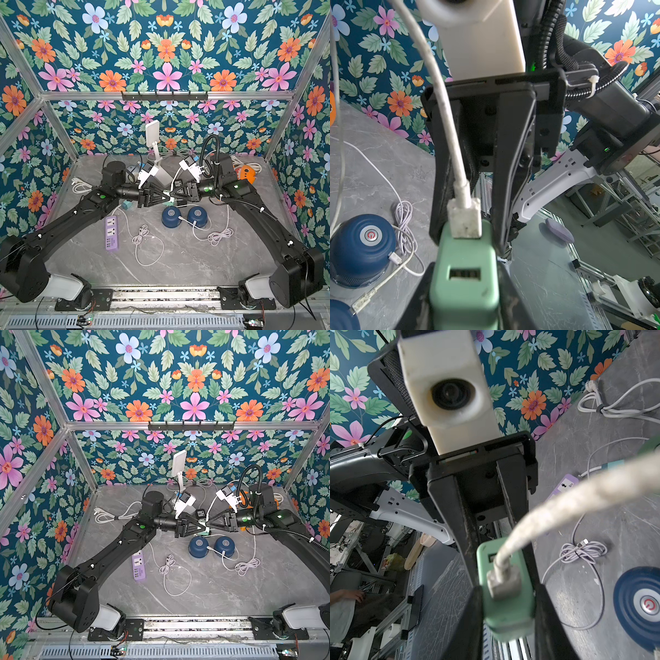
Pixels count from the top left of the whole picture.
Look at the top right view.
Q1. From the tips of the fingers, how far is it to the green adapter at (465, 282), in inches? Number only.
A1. 1.2

